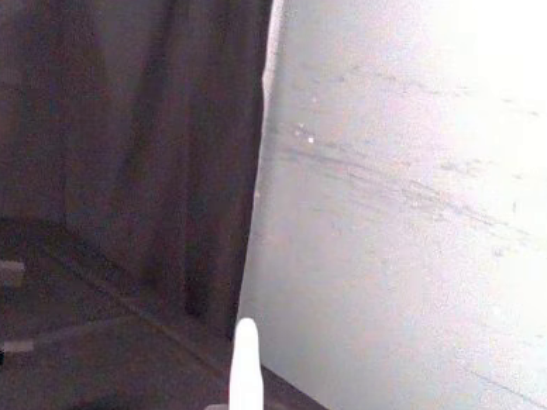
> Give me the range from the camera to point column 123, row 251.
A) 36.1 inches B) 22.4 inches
A
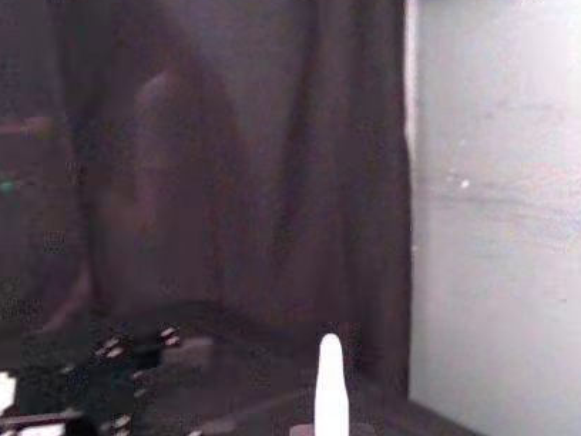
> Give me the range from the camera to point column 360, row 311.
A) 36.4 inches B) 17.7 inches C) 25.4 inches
A
